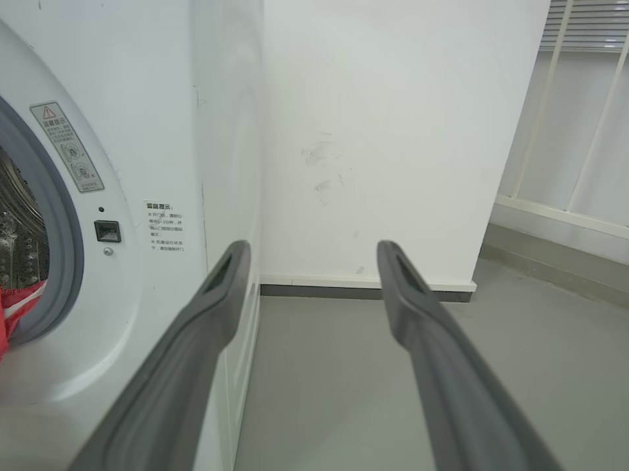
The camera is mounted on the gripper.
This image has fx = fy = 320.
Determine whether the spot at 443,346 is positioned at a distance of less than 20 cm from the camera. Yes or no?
Yes
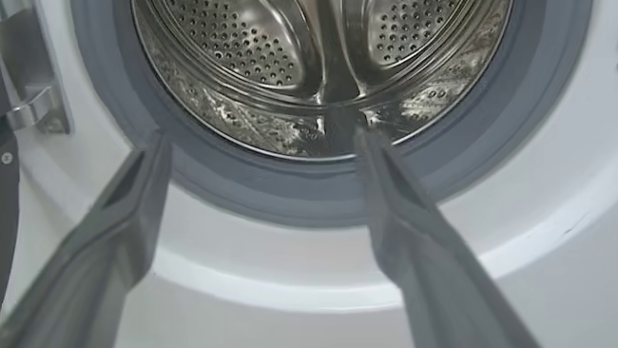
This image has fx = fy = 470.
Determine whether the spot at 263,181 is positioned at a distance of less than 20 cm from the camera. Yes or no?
No
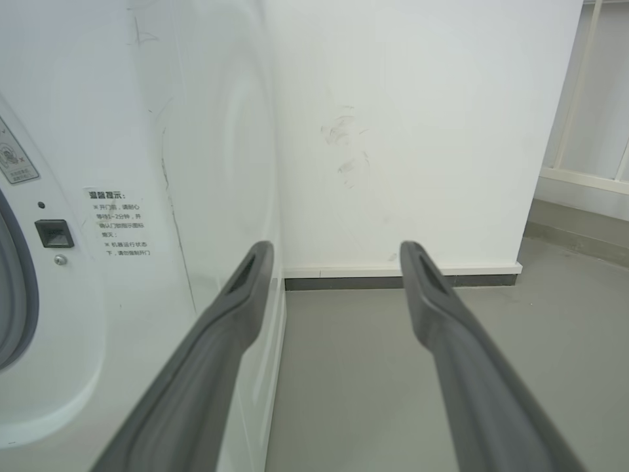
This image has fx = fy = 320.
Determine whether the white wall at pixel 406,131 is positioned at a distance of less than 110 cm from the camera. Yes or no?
Yes
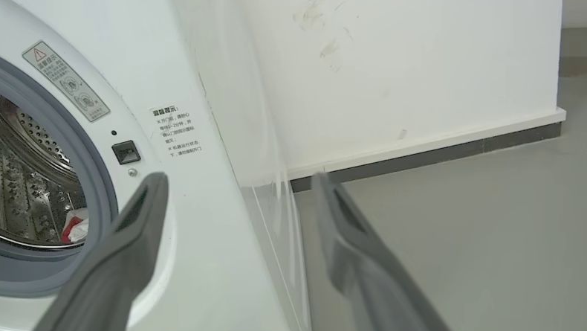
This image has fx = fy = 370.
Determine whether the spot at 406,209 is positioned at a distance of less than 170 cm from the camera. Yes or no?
Yes
